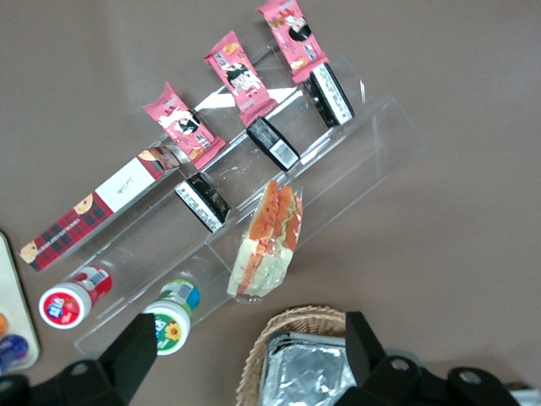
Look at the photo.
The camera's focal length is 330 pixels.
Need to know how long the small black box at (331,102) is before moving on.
about 0.073 m
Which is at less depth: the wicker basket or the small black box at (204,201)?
the small black box
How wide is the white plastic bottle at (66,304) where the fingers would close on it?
about 0.052 m
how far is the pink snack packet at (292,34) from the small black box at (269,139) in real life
about 0.172 m
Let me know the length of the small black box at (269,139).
about 0.072 m
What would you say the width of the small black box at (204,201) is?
about 0.043 m
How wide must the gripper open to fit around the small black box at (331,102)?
about 0.036 m
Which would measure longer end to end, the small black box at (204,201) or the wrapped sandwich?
the wrapped sandwich
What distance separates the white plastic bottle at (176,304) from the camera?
about 0.360 m
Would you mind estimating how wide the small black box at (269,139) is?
about 0.031 m
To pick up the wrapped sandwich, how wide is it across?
about 0.048 m
